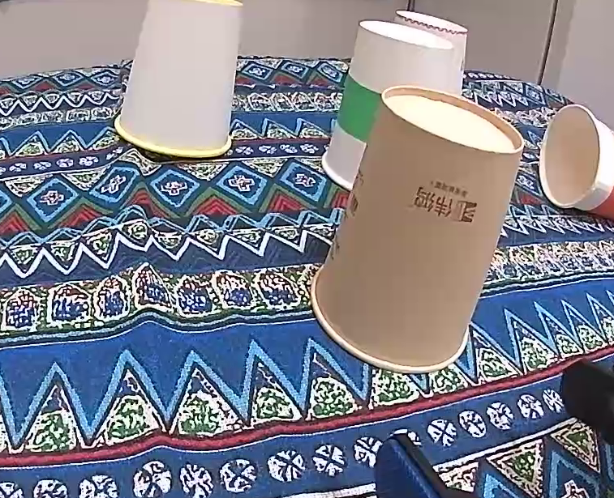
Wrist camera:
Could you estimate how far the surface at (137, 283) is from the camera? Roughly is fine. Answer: roughly 19 centimetres
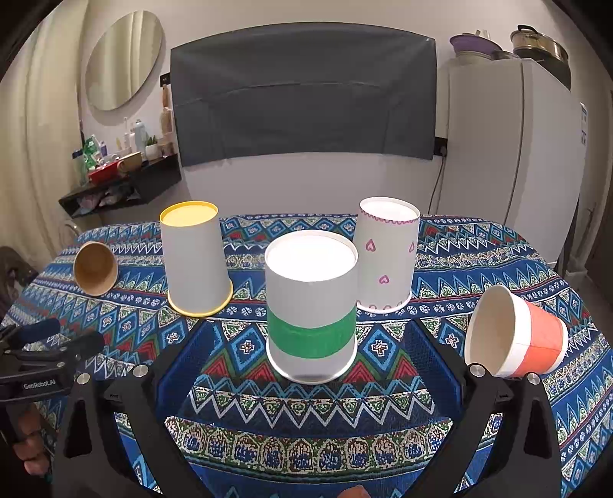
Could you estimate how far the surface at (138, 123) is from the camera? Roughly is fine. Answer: roughly 77 centimetres
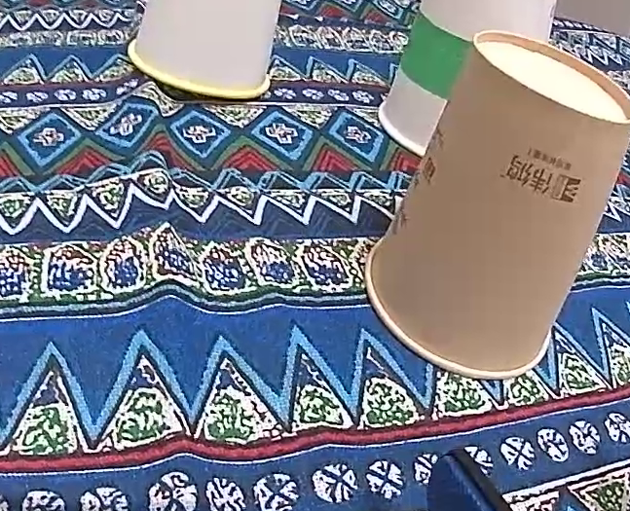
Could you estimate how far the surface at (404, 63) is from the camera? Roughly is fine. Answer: roughly 28 centimetres
